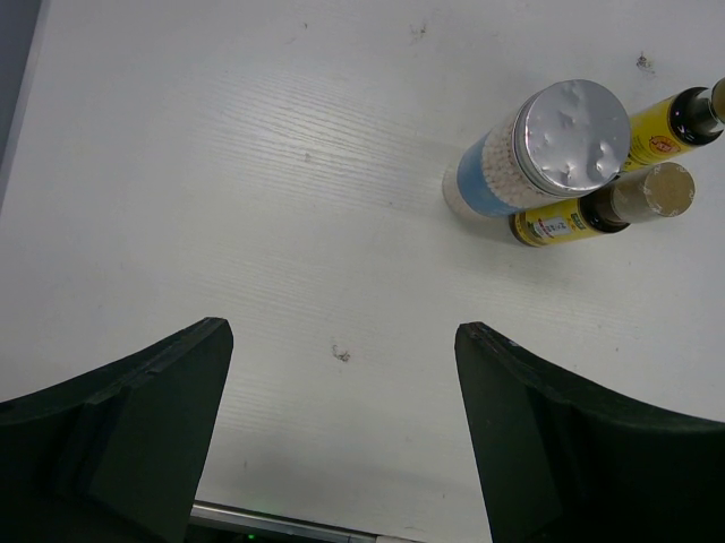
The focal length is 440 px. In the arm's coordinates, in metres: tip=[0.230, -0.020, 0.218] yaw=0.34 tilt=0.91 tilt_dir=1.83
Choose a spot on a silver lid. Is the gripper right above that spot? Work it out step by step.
Silver lid: pixel (549, 153)
Going straight down, the gripper lands at: (325, 305)
Gap right in the picture ≈ 0.104 m
Gap up in the picture ≈ 0.081 m
Picture right, in the arm's axes = (cos(yaw), sin(yaw)) = (cos(0.34), sin(0.34)) = (0.943, 0.333)
Picture up, in the arm's axes = (-sin(yaw), cos(yaw)) = (-0.333, 0.943)
Move = gap right × picture right + gap up × picture up = 0.104 × (0.943, 0.333) + 0.081 × (-0.333, 0.943) = (0.071, 0.111) m
Goal = tip + move = (0.230, -0.020) + (0.071, 0.111) = (0.301, 0.091) m
Distance to move = √(0.071² + 0.111²) = 0.132 m
Lined up (within 0.02 m)? 0.132 ≥ 0.02, so no
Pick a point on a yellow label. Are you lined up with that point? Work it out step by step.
Yellow label: pixel (600, 209)
Going straight down, the gripper lands at: (325, 305)
Gap right in the picture ≈ 0.153 m
Gap up in the picture ≈ 0.060 m
Picture right, in the arm's axes = (cos(yaw), sin(yaw)) = (cos(0.34), sin(0.34)) = (0.943, 0.333)
Picture up, in the arm's axes = (-sin(yaw), cos(yaw)) = (-0.333, 0.943)
Move = gap right × picture right + gap up × picture up = 0.153 × (0.943, 0.333) + 0.060 × (-0.333, 0.943) = (0.124, 0.108) m
Goal = tip + move = (0.230, -0.020) + (0.124, 0.108) = (0.354, 0.088) m
Distance to move = √(0.124² + 0.108²) = 0.164 m
Lined up (within 0.02 m)? 0.164 ≥ 0.02, so no
